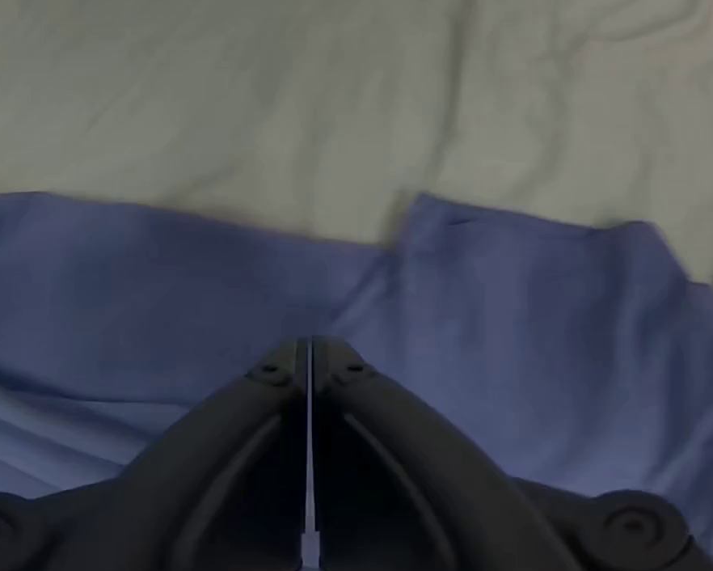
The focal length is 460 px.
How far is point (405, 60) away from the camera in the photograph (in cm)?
28.3

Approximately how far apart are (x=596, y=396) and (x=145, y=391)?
7.97 inches

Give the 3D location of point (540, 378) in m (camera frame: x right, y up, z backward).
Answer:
(0.084, -0.046, -0.203)

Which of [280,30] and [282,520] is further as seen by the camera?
[280,30]

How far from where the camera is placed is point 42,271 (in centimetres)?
20.9

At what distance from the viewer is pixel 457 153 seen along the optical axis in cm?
25.6

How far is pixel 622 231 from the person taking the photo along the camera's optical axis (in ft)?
0.77

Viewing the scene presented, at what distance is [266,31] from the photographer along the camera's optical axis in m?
0.29

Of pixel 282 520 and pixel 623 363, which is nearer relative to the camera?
pixel 282 520

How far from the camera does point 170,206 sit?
0.24 metres

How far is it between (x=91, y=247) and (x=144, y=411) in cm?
9.6

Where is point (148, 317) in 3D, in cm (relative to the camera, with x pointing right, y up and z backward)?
(-9.8, -1.9, -20.7)

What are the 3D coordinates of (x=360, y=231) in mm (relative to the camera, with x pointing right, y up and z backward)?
(2, 27, -237)

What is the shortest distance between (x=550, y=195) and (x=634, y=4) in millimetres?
265

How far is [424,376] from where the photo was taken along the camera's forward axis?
198 millimetres

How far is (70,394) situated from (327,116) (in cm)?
20.9

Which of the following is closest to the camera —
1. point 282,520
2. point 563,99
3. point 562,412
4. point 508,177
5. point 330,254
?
point 282,520

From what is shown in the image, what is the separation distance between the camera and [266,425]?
8.4cm

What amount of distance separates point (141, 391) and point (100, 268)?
0.230 feet

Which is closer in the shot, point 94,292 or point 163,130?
point 94,292

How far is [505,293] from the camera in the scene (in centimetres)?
22.3

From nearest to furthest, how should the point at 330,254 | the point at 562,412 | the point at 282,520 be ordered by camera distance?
1. the point at 282,520
2. the point at 562,412
3. the point at 330,254

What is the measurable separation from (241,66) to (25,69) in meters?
0.19
